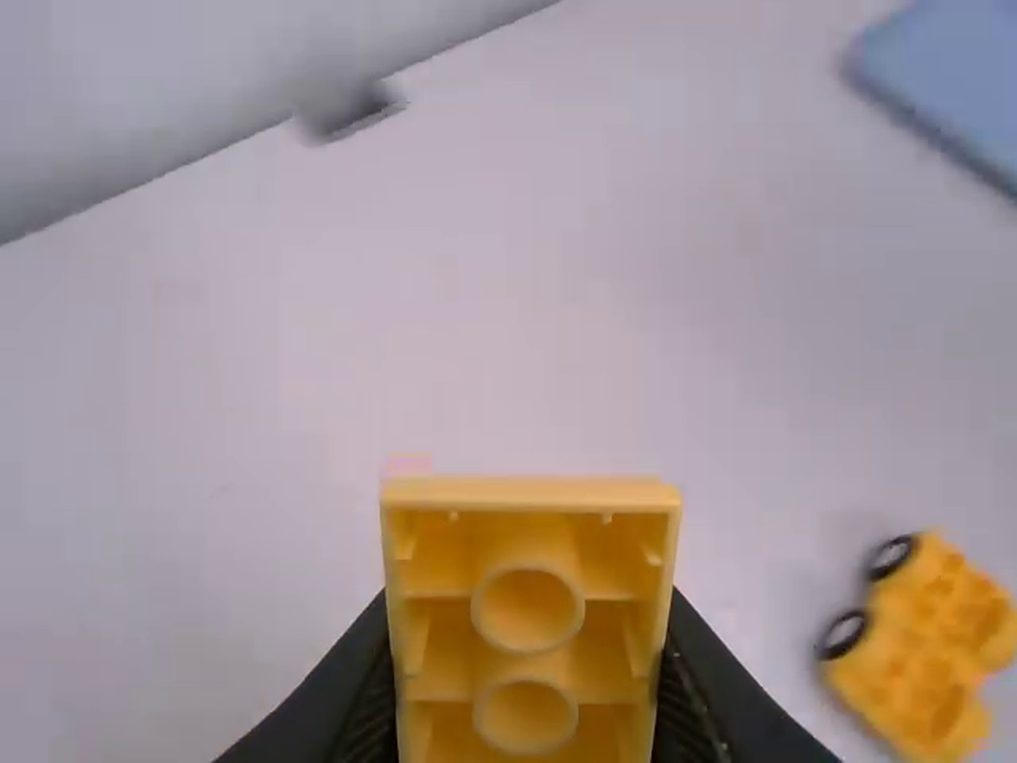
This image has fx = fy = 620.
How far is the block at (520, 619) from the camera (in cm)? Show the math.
Real span: about 3.3 cm
Edge pixels: (390, 619), (666, 619)
Span in pixels = 666 - 390 = 276 px
Distance = focal length * real span / span in pixels = 620 * 3.3 / 276 = 7.4 cm
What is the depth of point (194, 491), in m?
0.271
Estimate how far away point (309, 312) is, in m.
0.321
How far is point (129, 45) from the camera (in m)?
0.309
